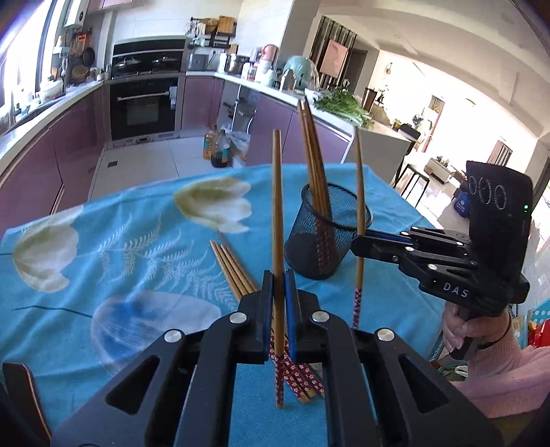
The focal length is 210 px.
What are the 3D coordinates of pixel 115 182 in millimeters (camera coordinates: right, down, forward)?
(-1329, -325, 1348)

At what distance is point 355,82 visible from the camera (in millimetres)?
3477

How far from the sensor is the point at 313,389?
0.512 feet

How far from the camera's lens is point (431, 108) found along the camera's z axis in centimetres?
404.8

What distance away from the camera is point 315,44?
2.574m

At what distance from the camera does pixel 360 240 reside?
0.534ft

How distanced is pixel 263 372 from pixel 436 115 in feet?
21.513

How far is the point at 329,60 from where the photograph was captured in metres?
2.843

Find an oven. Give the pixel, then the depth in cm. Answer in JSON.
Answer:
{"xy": [144, 106], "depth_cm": 164.0}

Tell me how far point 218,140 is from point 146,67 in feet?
4.213

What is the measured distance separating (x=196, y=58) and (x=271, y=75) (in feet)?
3.823

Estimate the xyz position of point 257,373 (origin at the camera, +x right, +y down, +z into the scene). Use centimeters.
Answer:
(-1.9, 14.4, 16.4)

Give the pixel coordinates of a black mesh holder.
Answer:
(327,230)

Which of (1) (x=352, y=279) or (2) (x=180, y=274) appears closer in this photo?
(2) (x=180, y=274)

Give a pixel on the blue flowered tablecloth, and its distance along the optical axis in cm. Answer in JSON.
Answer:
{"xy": [103, 261], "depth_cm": 19.3}

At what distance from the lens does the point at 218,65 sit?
1986mm

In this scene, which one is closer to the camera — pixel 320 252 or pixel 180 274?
pixel 180 274

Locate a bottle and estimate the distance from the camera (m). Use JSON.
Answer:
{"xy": [220, 147], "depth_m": 1.755}

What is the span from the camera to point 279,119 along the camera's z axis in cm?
114.4

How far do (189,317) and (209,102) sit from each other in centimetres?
243.6

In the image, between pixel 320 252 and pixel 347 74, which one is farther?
pixel 347 74
